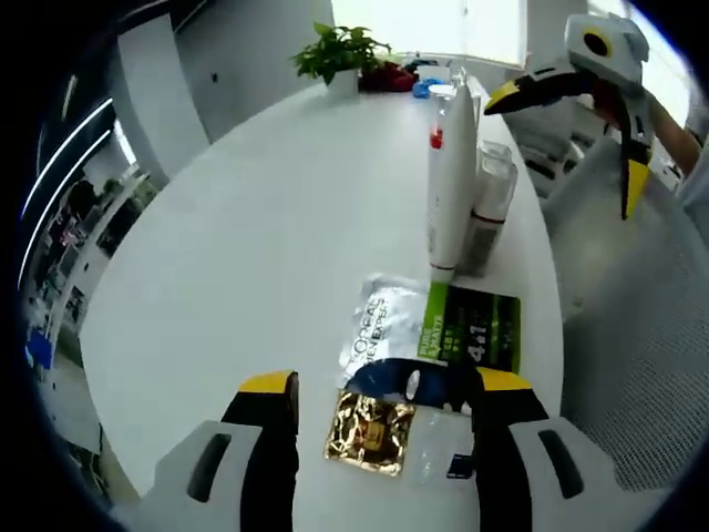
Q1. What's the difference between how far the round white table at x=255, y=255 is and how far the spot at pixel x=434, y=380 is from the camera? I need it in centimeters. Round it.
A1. approximately 11 cm

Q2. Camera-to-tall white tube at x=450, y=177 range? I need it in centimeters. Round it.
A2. approximately 12 cm

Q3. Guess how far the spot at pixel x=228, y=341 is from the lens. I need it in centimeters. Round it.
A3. approximately 21 cm

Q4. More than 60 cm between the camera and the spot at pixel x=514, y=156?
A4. no

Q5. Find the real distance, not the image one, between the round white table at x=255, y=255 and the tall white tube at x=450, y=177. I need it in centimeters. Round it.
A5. approximately 26 cm

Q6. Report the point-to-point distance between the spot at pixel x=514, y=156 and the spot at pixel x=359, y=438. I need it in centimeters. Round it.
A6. approximately 51 cm

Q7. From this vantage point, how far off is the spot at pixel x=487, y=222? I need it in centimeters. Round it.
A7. approximately 16 cm

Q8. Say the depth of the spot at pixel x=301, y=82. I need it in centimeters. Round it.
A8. approximately 179 cm

